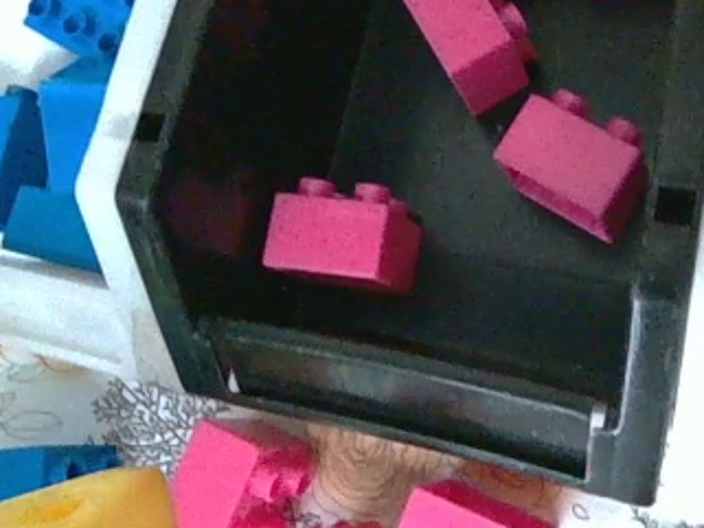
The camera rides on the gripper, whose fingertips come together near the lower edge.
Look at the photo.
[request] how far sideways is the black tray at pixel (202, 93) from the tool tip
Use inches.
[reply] left: 2.4 in
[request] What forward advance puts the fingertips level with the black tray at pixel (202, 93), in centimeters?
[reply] 11.6 cm
